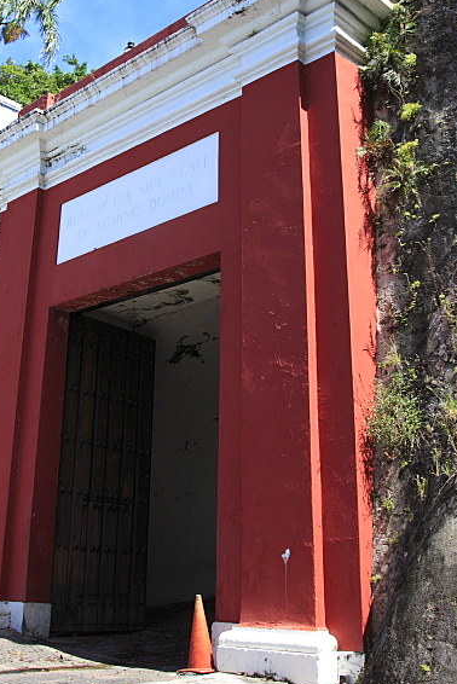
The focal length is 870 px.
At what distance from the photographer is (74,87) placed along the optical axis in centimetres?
826

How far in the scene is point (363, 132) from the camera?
6.24m

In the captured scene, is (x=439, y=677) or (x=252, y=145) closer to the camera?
(x=439, y=677)

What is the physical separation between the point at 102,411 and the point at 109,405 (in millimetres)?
119

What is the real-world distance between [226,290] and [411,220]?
1.37 meters

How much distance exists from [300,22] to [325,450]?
3.04 m

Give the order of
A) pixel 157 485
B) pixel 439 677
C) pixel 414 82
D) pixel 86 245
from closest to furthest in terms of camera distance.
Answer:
pixel 439 677, pixel 414 82, pixel 86 245, pixel 157 485

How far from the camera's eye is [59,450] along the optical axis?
7.87m

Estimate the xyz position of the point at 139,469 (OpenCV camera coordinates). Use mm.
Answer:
(-871, 1228, 8633)

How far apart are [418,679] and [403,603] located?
1.56 feet

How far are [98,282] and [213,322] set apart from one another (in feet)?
6.04

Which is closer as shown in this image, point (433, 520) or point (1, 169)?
point (433, 520)

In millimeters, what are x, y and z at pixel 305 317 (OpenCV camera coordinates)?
(485, -163, 5593)

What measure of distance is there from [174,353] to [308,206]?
4082mm

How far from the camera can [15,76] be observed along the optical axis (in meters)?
20.6

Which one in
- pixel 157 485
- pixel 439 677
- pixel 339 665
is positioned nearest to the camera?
pixel 439 677

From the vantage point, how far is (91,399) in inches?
327

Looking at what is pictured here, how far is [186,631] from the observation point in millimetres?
8438

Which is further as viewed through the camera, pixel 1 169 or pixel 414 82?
pixel 1 169

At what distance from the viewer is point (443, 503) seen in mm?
4994

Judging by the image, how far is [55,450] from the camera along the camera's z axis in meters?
7.81

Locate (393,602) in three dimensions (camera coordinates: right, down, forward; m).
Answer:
(0.87, 1.37, 4.90)

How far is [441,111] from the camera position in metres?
6.05
